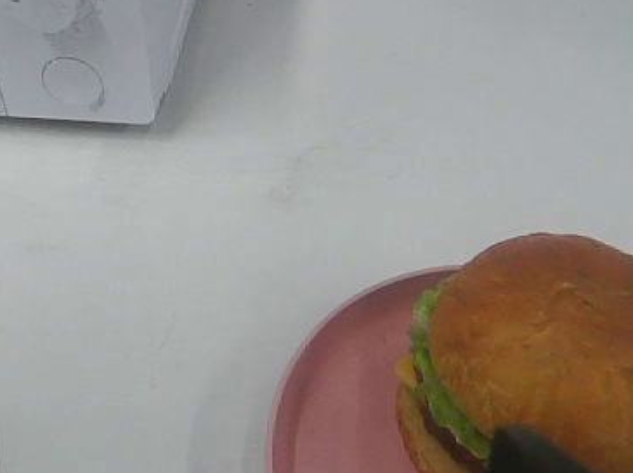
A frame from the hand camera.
Is it untrue that the burger is not right of the round button at (73,82)?

yes

To grab the burger from the side while staying clear of the round button at (73,82), approach from its left or right side, camera's view?

right

Suppose scene points in front of the lens get negative z values. Which object's z is the maximum of the two, the burger or the round button at (73,82)?

the burger

